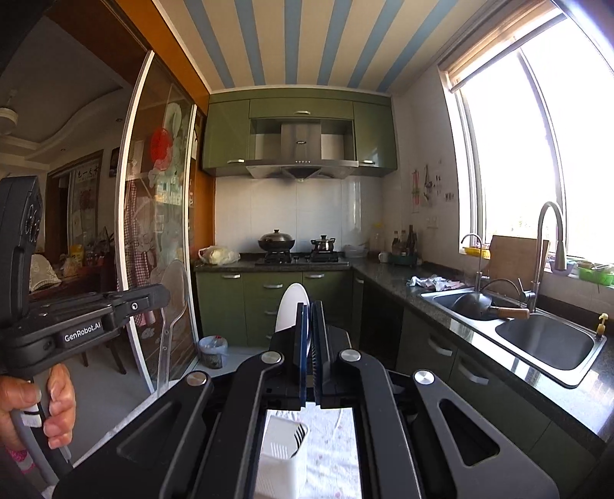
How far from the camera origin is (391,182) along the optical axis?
84.39 inches

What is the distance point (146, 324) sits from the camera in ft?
3.50

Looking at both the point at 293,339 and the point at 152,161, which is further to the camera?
the point at 152,161

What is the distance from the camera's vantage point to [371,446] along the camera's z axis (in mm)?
40

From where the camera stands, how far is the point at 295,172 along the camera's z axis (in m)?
2.02

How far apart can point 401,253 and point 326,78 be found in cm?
165.0

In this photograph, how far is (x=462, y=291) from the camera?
96.8 cm

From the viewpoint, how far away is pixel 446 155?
132.4cm

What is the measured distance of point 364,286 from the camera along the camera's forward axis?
154.3 cm

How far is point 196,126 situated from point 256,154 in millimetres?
729

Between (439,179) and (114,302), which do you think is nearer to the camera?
(114,302)

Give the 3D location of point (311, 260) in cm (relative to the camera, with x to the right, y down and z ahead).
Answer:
(5.1, 5.4, 199.6)

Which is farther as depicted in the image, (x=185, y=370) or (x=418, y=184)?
(x=418, y=184)

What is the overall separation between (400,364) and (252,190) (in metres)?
2.01

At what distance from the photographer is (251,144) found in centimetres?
198.4

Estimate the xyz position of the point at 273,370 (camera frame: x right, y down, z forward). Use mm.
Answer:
(-11, 39, 72)

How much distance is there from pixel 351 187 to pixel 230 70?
5.393 ft

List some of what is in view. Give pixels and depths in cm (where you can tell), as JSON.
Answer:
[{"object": "white spoon", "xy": [291, 307]}, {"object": "sink", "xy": [545, 341]}, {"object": "glass sliding door", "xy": [154, 238]}, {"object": "caddy", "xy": [280, 457]}, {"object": "flowered tablecloth", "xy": [334, 453], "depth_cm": 30.4}]
